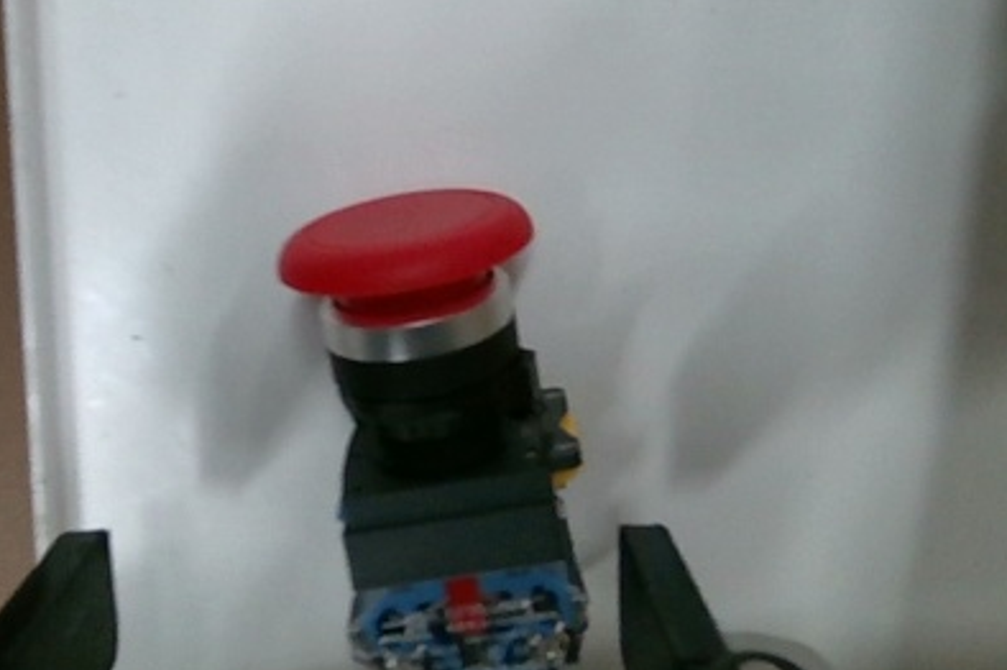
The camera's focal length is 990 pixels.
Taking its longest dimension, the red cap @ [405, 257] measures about six centimetres.
